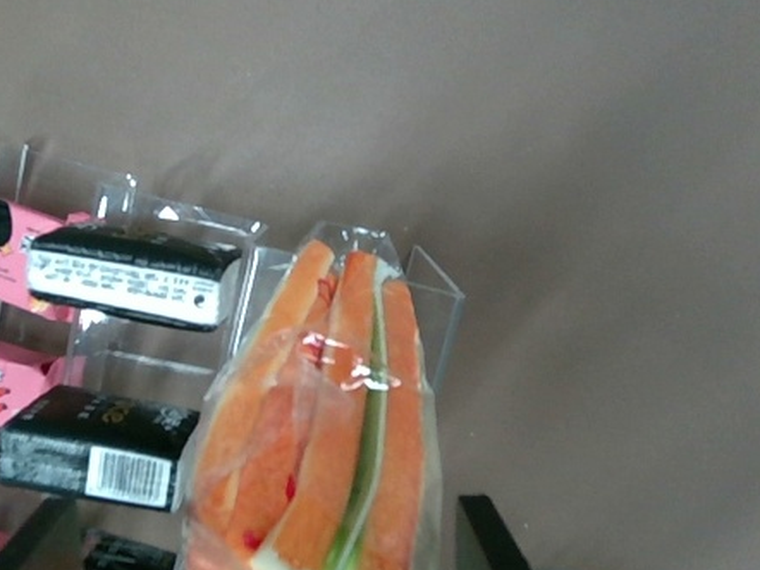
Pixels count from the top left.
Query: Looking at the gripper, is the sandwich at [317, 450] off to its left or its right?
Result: Right.
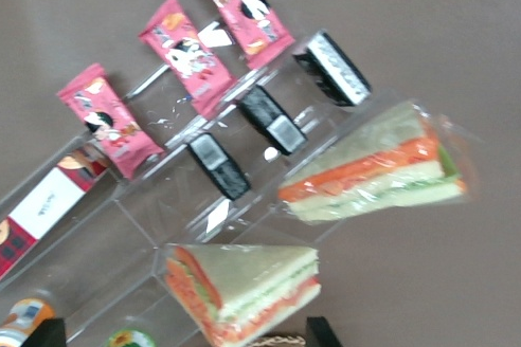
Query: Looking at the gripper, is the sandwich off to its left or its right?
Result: Right.
